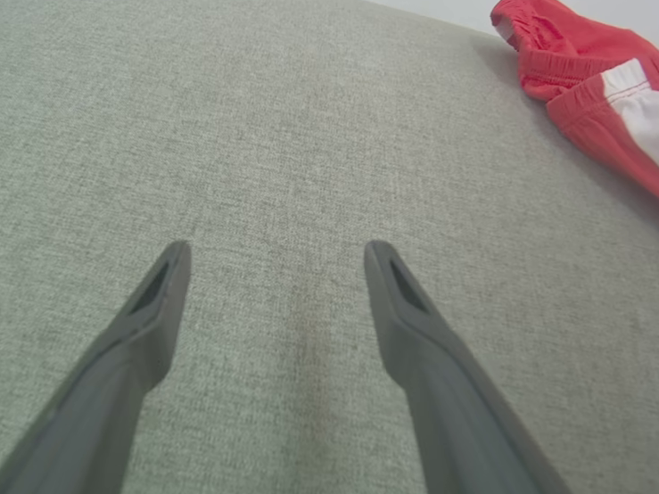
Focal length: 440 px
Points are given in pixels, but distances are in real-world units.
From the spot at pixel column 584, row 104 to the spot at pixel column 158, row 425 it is 266 mm.
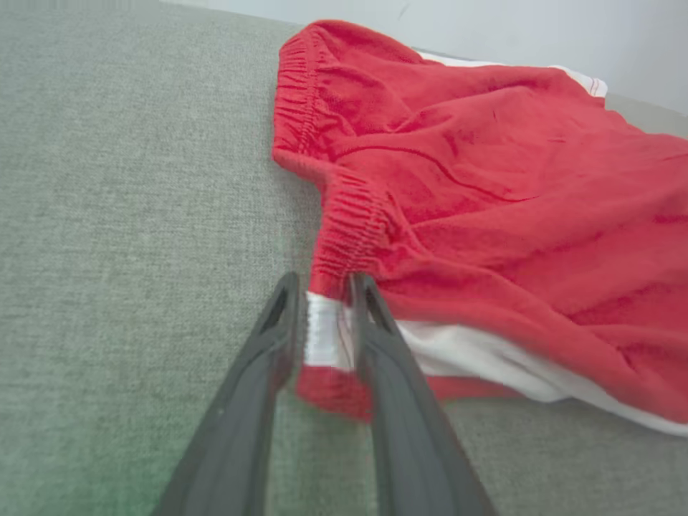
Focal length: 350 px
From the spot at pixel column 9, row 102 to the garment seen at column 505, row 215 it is 223 mm.
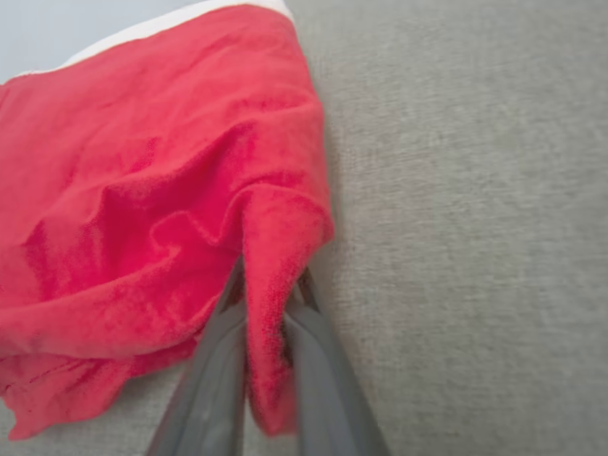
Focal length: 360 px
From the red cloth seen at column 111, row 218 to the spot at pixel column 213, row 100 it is 48 mm.
